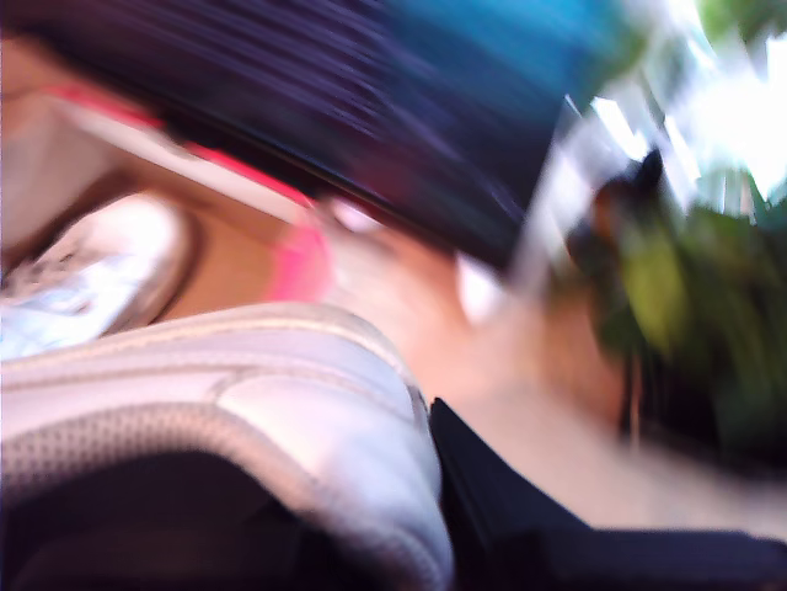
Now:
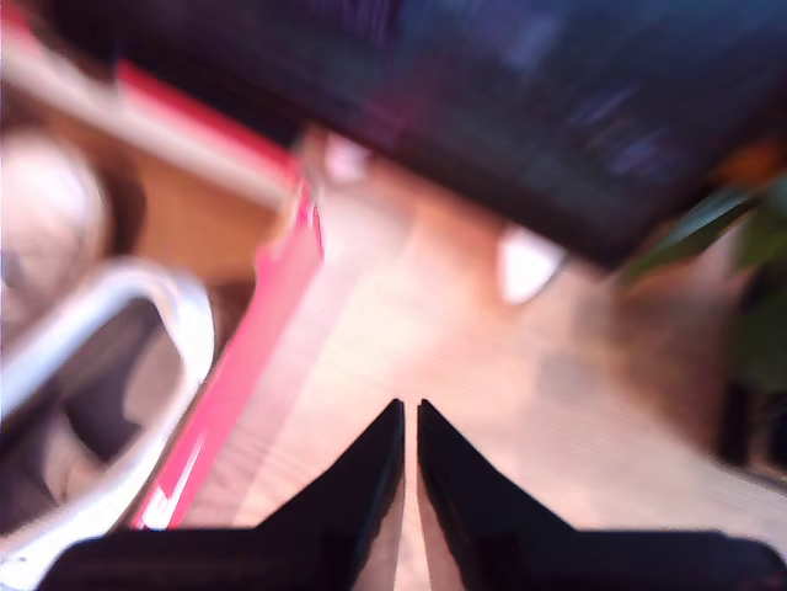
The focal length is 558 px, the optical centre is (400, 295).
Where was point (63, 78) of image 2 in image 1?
[166, 154]
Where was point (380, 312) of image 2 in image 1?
[372, 322]
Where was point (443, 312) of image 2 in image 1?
[419, 323]
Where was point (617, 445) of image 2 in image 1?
[547, 422]
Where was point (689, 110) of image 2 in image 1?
[533, 174]
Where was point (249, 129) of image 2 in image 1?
[285, 187]
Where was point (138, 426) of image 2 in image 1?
hidden
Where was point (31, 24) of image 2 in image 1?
[147, 119]
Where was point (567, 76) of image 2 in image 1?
[468, 156]
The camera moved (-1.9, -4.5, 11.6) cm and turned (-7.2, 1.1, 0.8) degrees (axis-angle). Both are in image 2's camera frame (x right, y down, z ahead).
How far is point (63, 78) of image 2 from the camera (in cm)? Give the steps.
Same point in image 1: (166, 154)
Lens distortion: small
With the camera's turn undone = (166, 154) rotated by (7.2, -1.1, -0.8) degrees = (141, 79)
Parallax in x = 141 - 63 = 78 px
Pixels from centre = 141 - 400 = -259 px
Depth = (focal length * move right - pixels from centre * move ahead) / parallax = (558 * (-1.9) - (-259) * 11.6) / 78 = (-1060.2 - (-3004.4)) / 78 = 1944.2 / 78 = 24.9 cm
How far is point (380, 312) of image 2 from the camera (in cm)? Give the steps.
Same point in image 1: (372, 322)
Lens distortion: small
With the camera's turn undone = (372, 322) rotated by (7.2, -1.1, -0.8) degrees = (361, 252)
Parallax in y = 252 - 312 = -60 px
Pixels from centre = 252 - 295 = -43 px
Depth = (focal length * move down - pixels from centre * move ahead) / parallax = (558 * (-4.5) - (-43) * 11.6) / (-60) = (-2511 - (-498.8)) / (-60) = -2012.2 / (-60) = 33.5 cm
